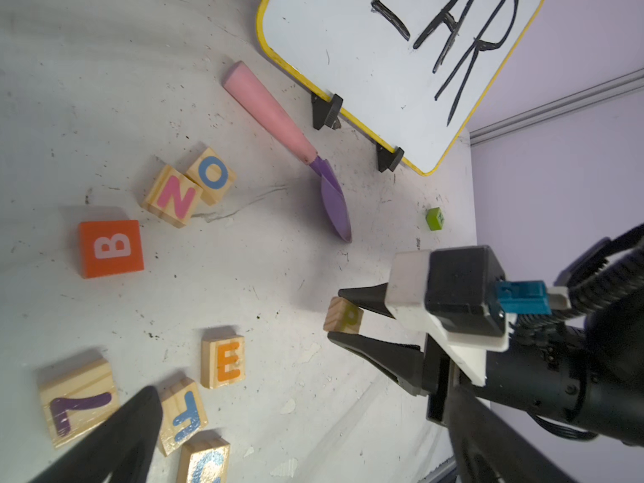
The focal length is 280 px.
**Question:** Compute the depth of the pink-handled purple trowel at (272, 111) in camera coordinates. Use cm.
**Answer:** 25.3 cm

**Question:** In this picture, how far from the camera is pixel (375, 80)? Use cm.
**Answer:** 33.7 cm

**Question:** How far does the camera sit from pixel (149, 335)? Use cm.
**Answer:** 18.1 cm

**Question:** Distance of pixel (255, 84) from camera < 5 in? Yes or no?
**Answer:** no

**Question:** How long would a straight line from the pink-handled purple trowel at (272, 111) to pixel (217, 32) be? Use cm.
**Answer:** 8.3 cm

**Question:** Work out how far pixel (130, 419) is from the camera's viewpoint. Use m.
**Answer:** 0.075 m

